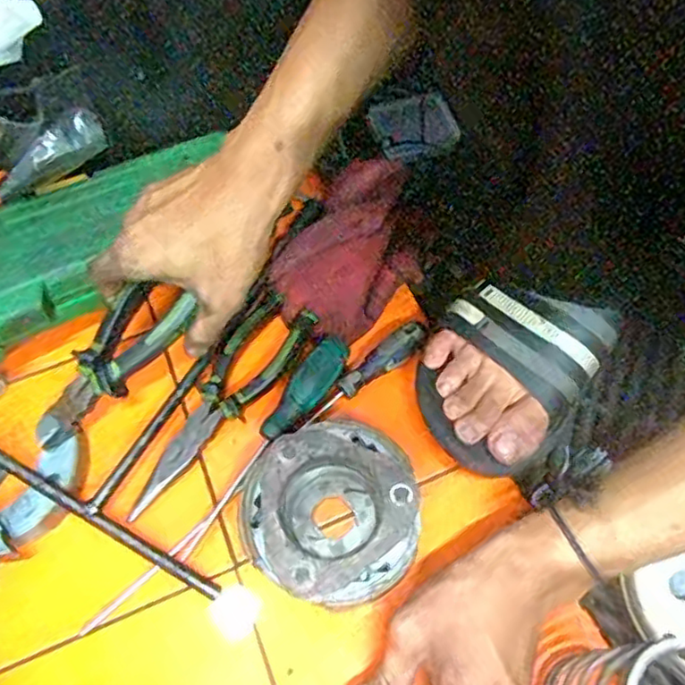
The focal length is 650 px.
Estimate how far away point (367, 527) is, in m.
0.408
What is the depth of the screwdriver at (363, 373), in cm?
47.9
